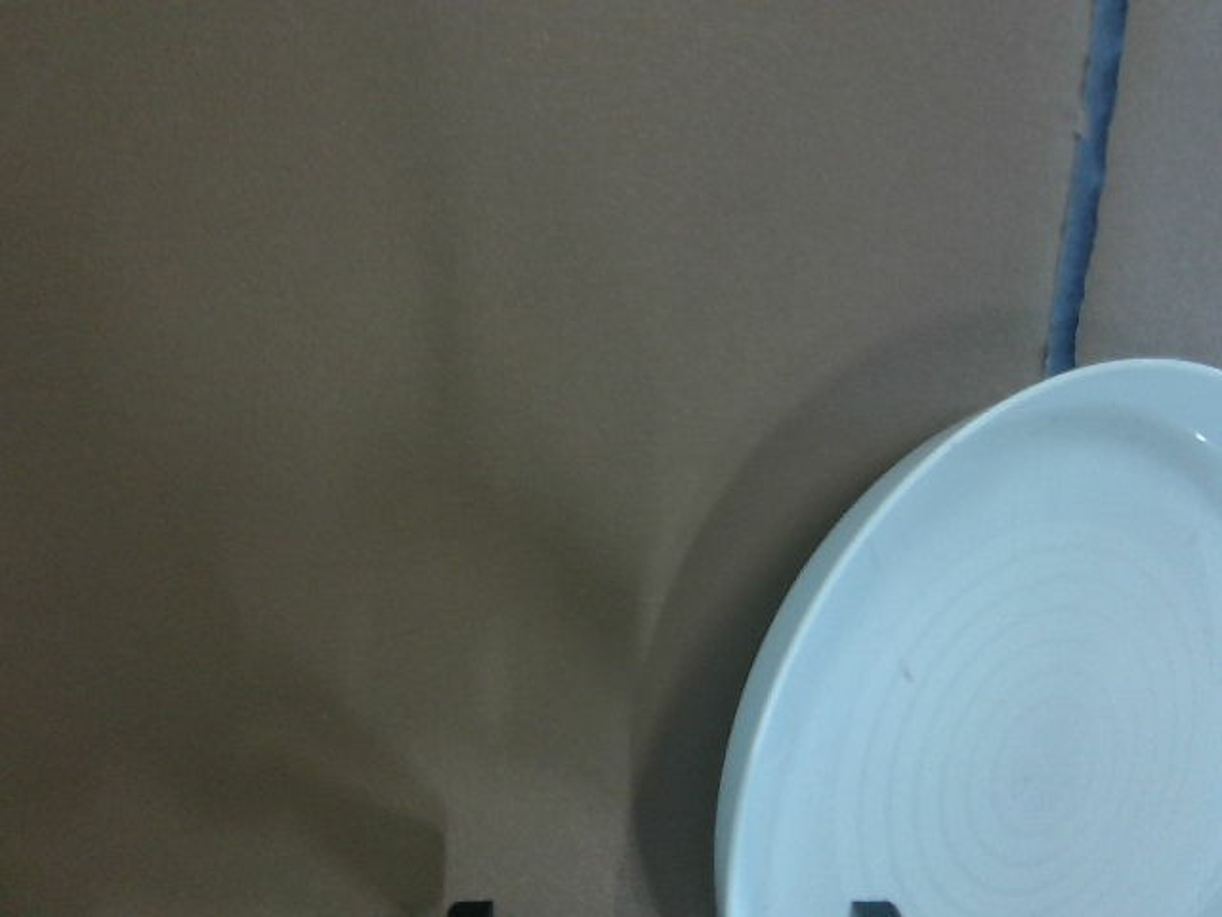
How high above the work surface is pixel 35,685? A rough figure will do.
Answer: About 0 centimetres.
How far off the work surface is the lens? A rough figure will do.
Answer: About 15 centimetres.
